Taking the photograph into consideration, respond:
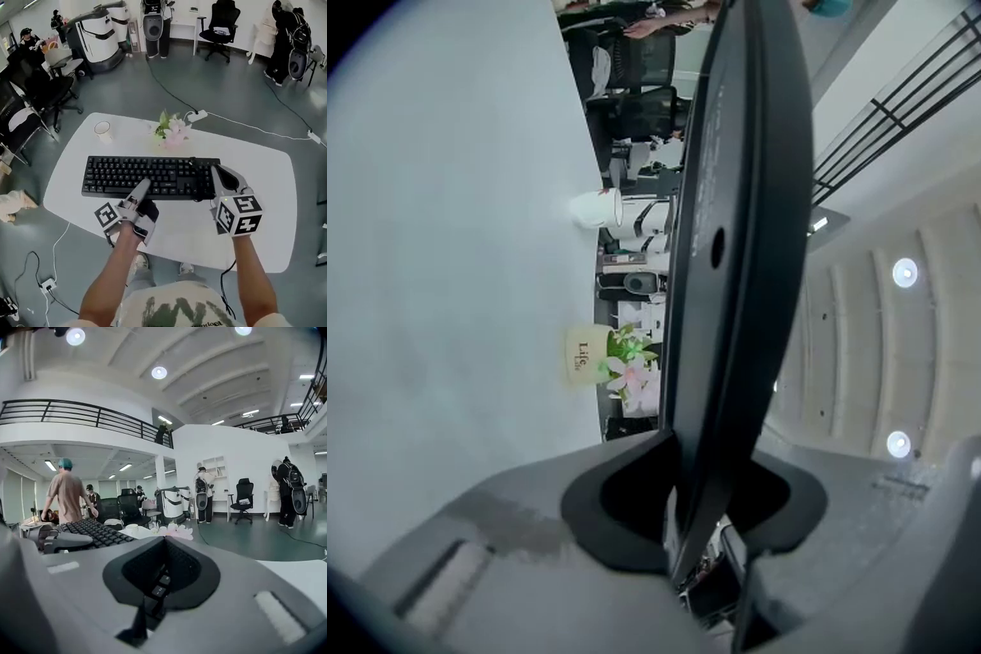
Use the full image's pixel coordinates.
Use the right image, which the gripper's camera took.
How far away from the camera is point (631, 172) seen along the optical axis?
1710 millimetres

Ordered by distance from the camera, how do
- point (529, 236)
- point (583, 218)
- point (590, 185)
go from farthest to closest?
point (590, 185) → point (583, 218) → point (529, 236)

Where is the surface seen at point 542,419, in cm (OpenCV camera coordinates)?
(-16.1, 12.8, 24.3)

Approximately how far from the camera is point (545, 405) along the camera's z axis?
0.837 feet

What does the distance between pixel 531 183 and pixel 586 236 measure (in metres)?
0.215

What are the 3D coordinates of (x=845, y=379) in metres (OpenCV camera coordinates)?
(4.541, 1.259, 3.208)

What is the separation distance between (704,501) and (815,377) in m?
6.158

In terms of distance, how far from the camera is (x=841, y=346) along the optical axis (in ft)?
11.145

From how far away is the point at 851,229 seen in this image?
2288 mm

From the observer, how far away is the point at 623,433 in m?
2.248

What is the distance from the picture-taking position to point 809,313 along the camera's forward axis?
4498mm

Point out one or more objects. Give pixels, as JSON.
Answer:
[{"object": "keyboard", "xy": [731, 256]}, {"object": "desk", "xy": [424, 256]}]

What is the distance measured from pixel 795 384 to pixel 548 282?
6.674 m

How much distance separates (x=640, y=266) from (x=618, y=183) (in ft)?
3.614

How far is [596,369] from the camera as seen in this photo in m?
0.325

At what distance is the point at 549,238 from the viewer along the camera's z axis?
0.268 meters

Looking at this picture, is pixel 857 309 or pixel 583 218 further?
pixel 857 309

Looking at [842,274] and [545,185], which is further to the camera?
[842,274]
